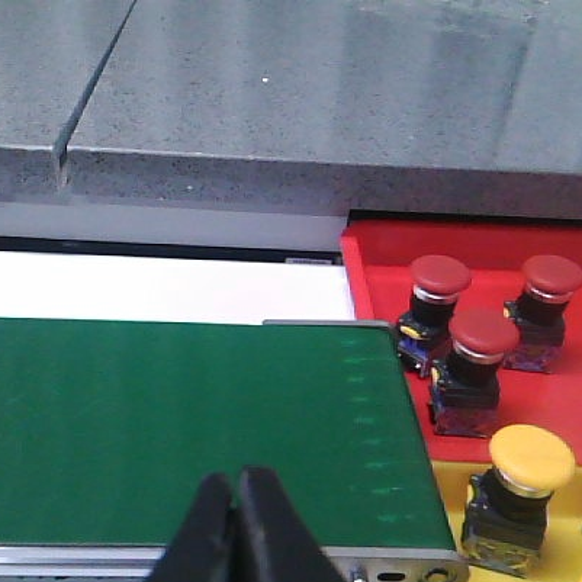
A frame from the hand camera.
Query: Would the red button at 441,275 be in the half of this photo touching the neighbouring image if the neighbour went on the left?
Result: No.
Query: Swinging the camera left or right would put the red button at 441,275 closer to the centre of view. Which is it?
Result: Right.
